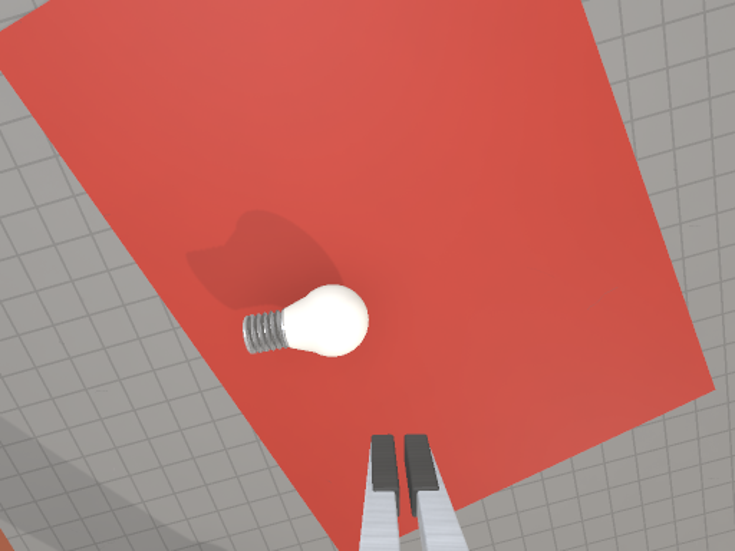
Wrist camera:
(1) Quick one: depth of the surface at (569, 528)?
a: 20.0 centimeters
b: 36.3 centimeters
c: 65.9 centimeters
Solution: b
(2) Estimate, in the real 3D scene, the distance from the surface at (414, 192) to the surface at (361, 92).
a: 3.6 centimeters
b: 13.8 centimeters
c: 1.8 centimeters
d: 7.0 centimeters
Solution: d
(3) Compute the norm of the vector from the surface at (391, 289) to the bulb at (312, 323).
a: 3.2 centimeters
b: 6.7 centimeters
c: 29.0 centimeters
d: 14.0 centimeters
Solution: b
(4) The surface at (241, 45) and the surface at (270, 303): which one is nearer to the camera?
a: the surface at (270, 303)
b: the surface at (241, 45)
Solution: b
